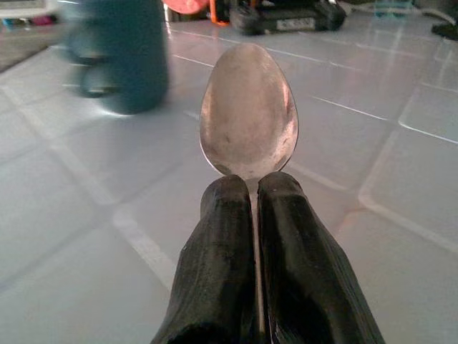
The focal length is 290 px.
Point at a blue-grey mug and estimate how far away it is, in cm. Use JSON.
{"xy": [115, 42], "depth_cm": 20.5}
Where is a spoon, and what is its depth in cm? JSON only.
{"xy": [248, 116], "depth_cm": 12.5}
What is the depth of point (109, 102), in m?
0.236
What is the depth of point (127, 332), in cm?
10.1
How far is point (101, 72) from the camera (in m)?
0.216
